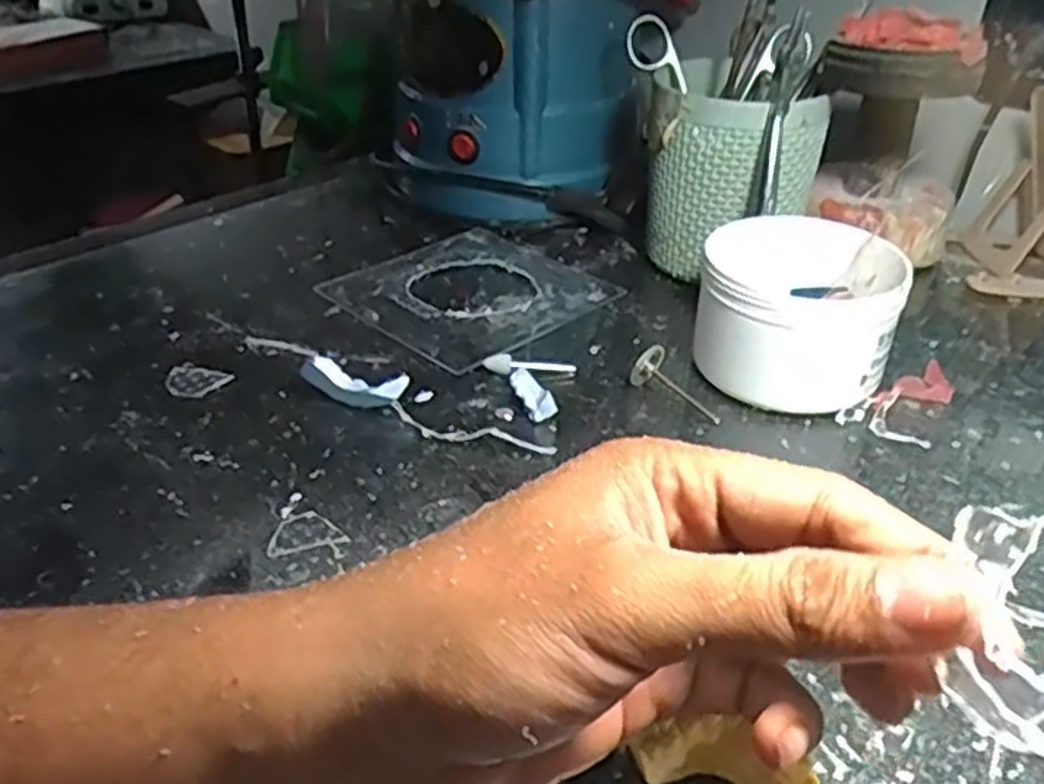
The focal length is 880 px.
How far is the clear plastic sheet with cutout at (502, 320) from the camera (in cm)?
50.8
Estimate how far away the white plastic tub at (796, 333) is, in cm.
42.5
